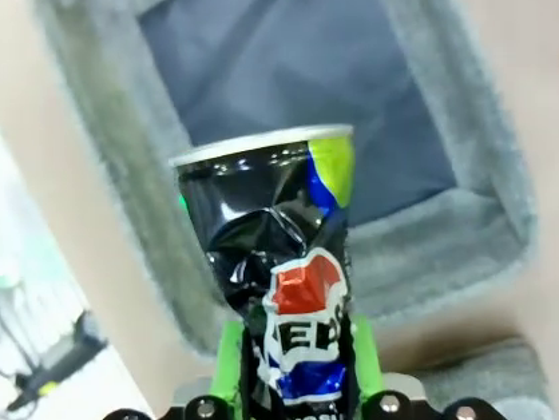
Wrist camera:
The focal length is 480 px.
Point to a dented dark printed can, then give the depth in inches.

(286,281), 4.5 inches

